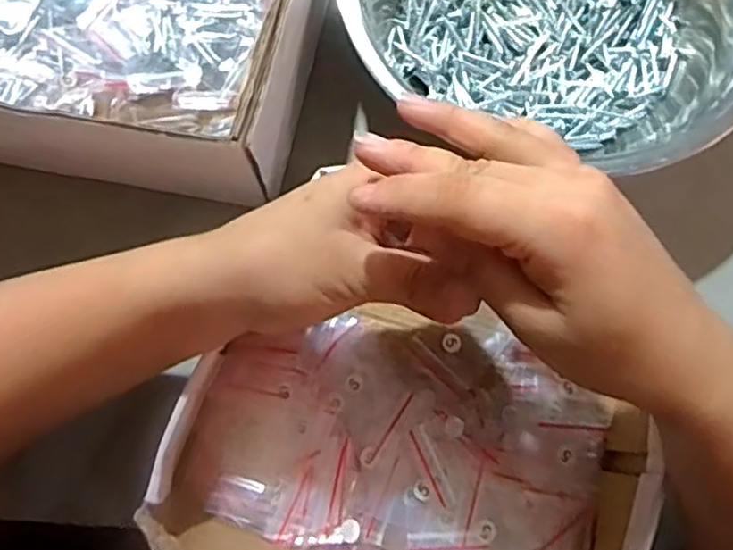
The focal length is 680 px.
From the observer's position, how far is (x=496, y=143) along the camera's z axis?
0.854 ft

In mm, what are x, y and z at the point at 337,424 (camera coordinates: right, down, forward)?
(-14, 73, 365)

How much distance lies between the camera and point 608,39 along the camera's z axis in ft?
1.358

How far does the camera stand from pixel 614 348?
0.234 meters

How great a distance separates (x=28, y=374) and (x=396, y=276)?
0.157 meters

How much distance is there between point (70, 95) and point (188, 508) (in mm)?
241

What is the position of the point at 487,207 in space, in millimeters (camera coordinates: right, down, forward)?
(40, -23, 225)

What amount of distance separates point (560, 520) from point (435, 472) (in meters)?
0.065

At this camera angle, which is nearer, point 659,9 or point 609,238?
point 609,238

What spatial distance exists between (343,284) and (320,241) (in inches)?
0.78

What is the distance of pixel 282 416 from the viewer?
36.1cm

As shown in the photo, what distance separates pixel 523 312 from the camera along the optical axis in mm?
244

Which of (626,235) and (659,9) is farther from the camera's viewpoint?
(659,9)

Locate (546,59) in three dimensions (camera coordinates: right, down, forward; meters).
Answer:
(0.114, -0.136, 0.409)

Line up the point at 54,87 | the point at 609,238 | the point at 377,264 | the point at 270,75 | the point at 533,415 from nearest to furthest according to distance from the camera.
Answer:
the point at 609,238 < the point at 377,264 < the point at 270,75 < the point at 533,415 < the point at 54,87

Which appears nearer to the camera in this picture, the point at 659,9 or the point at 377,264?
the point at 377,264

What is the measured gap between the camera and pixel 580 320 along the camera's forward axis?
0.231 meters

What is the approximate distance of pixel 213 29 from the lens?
0.395m

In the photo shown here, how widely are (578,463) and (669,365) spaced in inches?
5.65

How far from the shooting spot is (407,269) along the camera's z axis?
0.276 m

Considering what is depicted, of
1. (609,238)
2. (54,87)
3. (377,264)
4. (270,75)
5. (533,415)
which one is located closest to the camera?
(609,238)

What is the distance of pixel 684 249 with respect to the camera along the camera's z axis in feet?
1.323

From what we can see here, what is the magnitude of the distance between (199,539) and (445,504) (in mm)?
117
